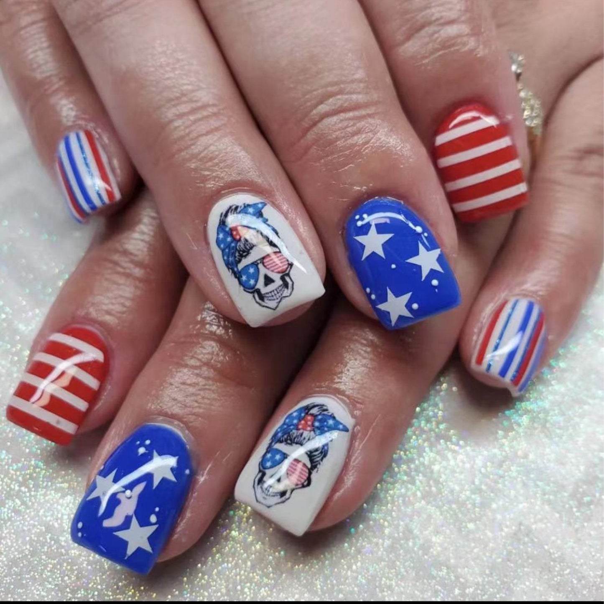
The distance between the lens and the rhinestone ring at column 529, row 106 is 0.129 m.
